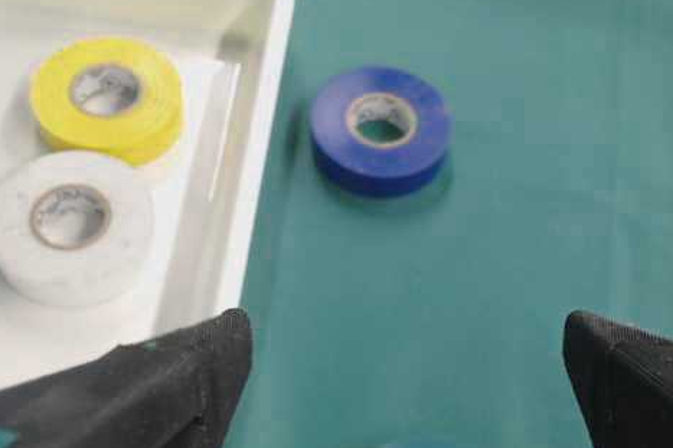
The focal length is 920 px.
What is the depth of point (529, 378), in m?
0.441
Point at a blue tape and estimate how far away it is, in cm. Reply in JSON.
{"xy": [385, 169], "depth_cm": 46.8}
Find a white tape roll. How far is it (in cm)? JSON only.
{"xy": [71, 218], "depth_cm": 44.6}
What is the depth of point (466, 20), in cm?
55.0
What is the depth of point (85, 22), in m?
0.514
